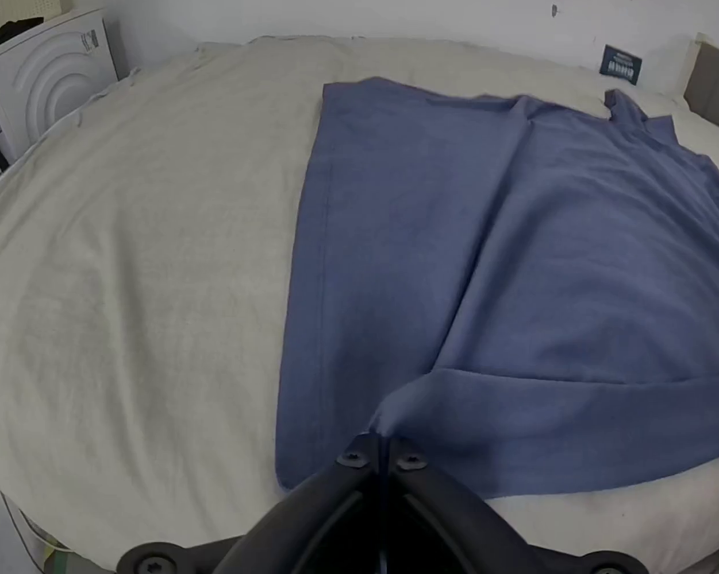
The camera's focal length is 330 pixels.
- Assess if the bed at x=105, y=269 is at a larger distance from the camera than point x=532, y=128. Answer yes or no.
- No
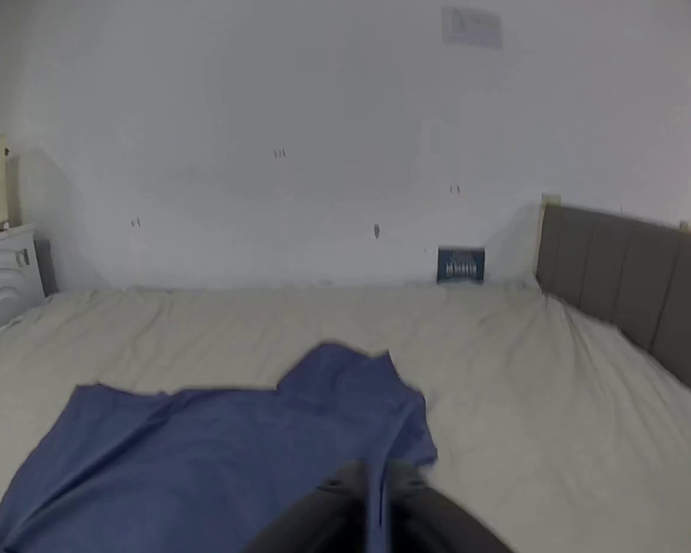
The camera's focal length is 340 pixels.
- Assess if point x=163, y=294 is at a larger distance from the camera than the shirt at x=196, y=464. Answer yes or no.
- Yes
